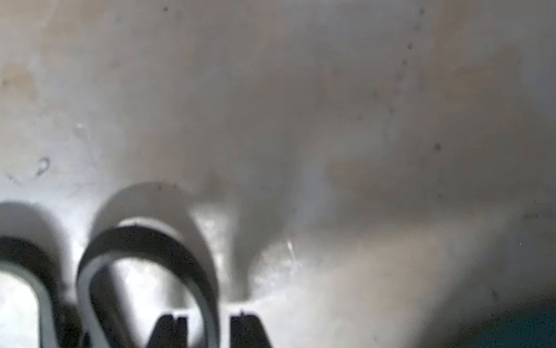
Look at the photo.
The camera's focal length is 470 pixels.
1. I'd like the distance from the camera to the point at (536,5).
9.0 centimeters
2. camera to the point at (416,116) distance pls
9.6 centimeters
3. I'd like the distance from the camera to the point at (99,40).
7.8 centimeters
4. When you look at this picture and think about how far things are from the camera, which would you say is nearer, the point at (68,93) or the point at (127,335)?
The point at (68,93)
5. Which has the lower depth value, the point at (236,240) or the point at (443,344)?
The point at (236,240)
